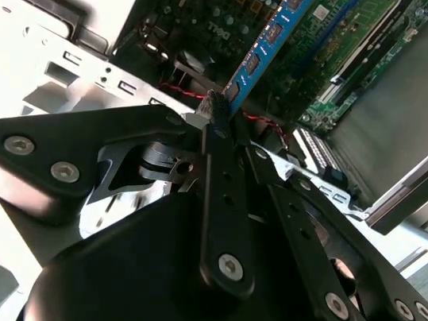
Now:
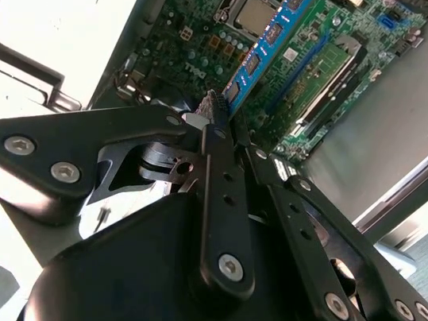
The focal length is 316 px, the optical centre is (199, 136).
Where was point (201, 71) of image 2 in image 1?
[225, 31]
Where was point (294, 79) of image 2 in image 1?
[324, 38]
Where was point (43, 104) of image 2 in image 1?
[67, 38]
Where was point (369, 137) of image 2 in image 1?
[407, 99]
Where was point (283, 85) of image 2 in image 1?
[312, 46]
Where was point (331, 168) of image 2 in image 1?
[363, 134]
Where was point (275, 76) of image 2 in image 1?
[303, 37]
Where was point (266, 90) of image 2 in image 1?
[293, 53]
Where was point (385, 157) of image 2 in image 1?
out of view
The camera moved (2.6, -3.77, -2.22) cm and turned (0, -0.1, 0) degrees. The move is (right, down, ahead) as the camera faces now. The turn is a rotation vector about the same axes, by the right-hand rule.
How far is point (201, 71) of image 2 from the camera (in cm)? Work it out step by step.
Match in image 1: (225, 31)
Lens distortion: small
Corrected for the turn = (225, 31) rotated by (0, 0.1, 0) degrees = (226, 31)
Parallax in y = 31 - 71 = -40 px
Pixels from centre = 31 - 136 = -105 px
Depth = (focal length * move down - pixels from centre * move ahead) / parallax = (316 * (-3.77) - (-105) * (-2.22)) / (-40) = (-1191.32 - 233.1) / (-40) = -1424.42 / (-40) = 35.6 cm
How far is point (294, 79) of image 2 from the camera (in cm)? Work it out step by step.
Match in image 1: (324, 38)
Lens distortion: small
Corrected for the turn = (324, 38) rotated by (0, 0.1, 0) degrees = (325, 38)
Parallax in y = 38 - 79 = -41 px
Pixels from centre = 38 - 136 = -98 px
Depth = (focal length * move down - pixels from centre * move ahead) / parallax = (316 * (-3.77) - (-98) * (-2.22)) / (-41) = (-1191.32 - 217.56) / (-41) = -1408.88 / (-41) = 34.4 cm
